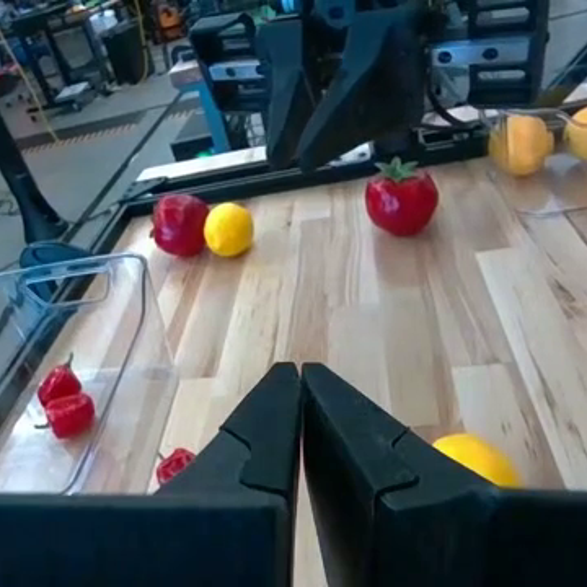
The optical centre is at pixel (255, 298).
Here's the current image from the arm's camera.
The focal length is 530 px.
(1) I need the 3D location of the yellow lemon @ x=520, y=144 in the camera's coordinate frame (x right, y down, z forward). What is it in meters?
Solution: (0.261, -0.150, 0.514)
